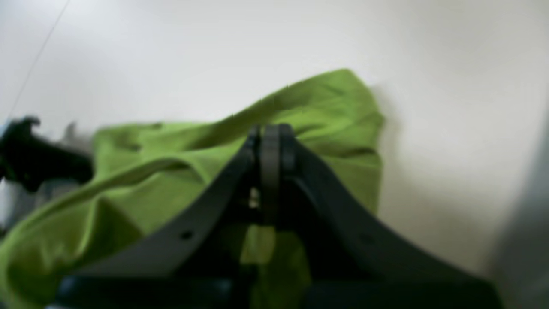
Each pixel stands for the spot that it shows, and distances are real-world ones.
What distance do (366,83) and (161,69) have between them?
0.167 metres

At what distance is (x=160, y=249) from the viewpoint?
0.173ft

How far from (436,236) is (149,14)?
0.284 meters

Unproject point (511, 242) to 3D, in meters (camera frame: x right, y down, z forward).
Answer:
(0.133, 0.049, 0.130)

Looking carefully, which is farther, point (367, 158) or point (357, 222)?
point (367, 158)

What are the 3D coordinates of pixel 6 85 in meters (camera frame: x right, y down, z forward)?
(-0.295, -0.077, 0.252)

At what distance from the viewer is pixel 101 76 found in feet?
0.715

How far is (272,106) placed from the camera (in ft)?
0.522

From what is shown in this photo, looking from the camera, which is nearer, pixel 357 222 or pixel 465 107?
pixel 357 222

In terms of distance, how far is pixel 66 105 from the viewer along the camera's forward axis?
0.225 metres

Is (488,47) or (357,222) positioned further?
(488,47)

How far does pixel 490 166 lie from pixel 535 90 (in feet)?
0.169

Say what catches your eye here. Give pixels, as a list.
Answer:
- t-shirt (334, 107)

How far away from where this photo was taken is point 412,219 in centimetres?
14.3

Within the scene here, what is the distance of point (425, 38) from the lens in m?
0.152

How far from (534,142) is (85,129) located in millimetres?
333

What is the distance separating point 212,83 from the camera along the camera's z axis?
7.38 inches

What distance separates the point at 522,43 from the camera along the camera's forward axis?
0.453ft
